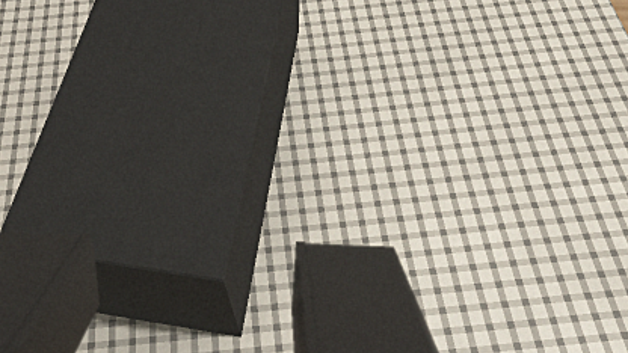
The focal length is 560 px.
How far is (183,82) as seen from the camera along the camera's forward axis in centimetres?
21.4

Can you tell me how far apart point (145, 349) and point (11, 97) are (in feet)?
0.551

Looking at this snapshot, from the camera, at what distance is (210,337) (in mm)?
243

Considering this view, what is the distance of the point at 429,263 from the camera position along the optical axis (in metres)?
0.266

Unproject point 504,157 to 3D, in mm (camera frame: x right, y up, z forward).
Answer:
(95, 9, 296)

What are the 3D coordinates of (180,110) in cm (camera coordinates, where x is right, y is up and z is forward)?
(-5.0, 2.5, 20.7)

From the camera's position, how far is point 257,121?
207 millimetres

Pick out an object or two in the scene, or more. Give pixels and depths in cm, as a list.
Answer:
- box (172, 122): 20.4 cm

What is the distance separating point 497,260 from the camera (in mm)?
268

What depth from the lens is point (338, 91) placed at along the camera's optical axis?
1.025ft

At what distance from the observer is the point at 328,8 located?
1.122 feet

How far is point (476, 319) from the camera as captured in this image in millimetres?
254
